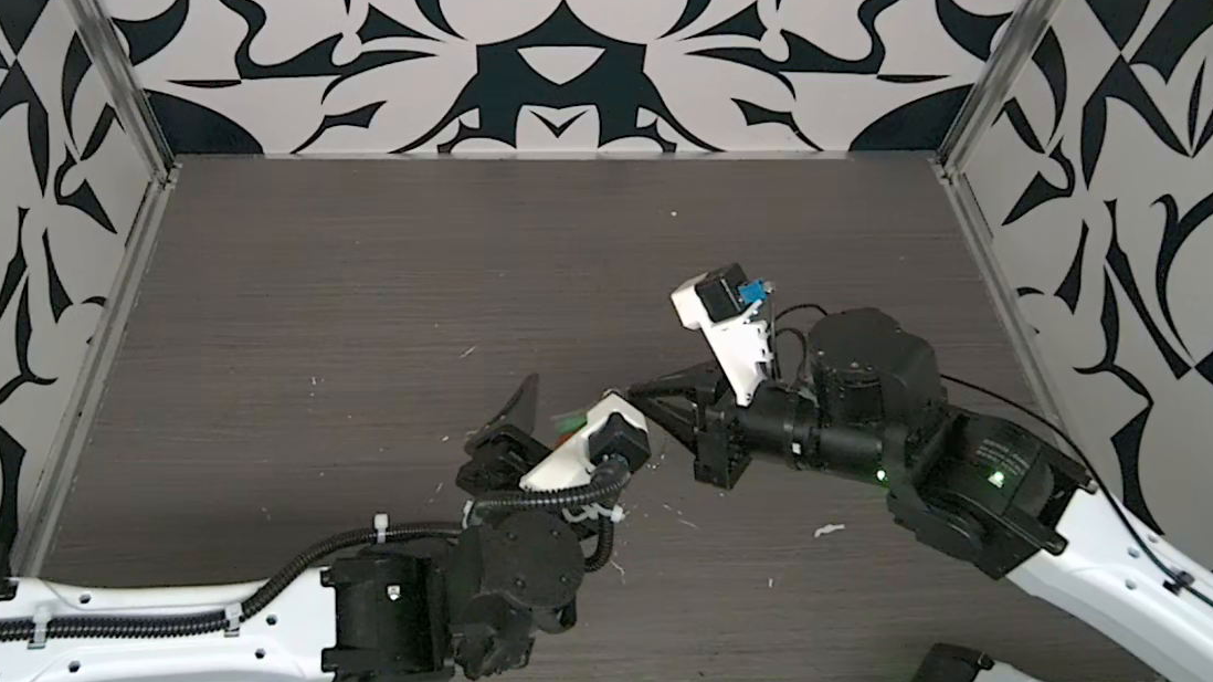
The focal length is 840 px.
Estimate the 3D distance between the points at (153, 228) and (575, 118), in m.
0.631
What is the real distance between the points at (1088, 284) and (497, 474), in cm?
80.4
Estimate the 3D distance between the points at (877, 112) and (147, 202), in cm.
108.3
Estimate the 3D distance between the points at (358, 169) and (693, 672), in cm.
80.3
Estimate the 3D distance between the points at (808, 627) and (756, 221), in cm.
54.7
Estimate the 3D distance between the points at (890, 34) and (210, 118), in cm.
95.6
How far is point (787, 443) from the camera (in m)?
0.565
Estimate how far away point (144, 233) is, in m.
1.208
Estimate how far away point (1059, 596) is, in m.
0.473
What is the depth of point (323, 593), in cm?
49.9
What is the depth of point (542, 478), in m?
0.584
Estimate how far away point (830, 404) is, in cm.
52.2
